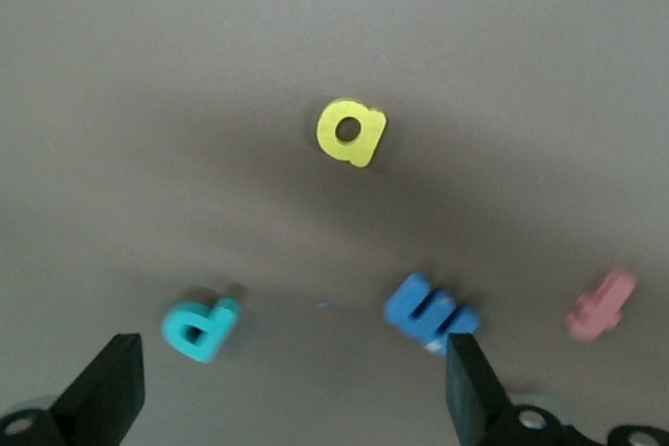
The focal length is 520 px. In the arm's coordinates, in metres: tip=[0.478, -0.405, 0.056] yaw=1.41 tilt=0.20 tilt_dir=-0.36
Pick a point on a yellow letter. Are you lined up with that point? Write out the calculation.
Yellow letter: at (355, 151)
Spot straight below the gripper: (310, 251)
Gap right in the image ≈ 0.021 m
Gap up in the image ≈ 0.047 m
Image right, in the arm's axes = (cos(yaw), sin(yaw)) = (cos(1.41), sin(1.41)) = (0.160, 0.987)
Image up, in the arm's axes = (-sin(yaw), cos(yaw)) = (-0.987, 0.160)
Move = gap right × image right + gap up × image up = 0.021 × (0.160, 0.987) + 0.047 × (-0.987, 0.160) = (-0.043, 0.028) m
Target = tip + move = (0.478, -0.405) + (-0.043, 0.028) = (0.435, -0.377) m
Length of the move = √((-0.043)² + 0.028²) = 0.051 m
Lined up (within 0.02 m)? 0.051 ≥ 0.02, so no
